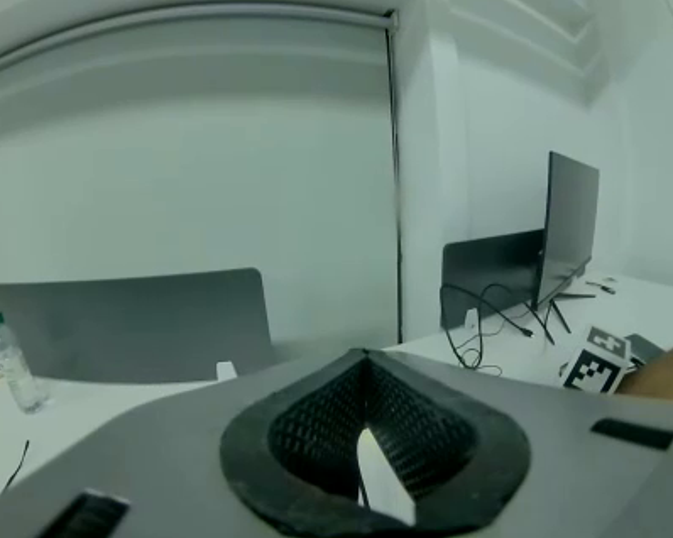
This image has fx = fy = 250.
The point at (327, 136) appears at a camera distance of 71.3 cm.
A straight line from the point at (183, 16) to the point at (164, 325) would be 87.7 cm long.
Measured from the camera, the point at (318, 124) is 69.9 cm away.
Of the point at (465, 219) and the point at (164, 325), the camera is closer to the point at (164, 325).
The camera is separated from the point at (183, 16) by 49.5 cm.
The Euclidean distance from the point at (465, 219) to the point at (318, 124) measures 52.4 cm.
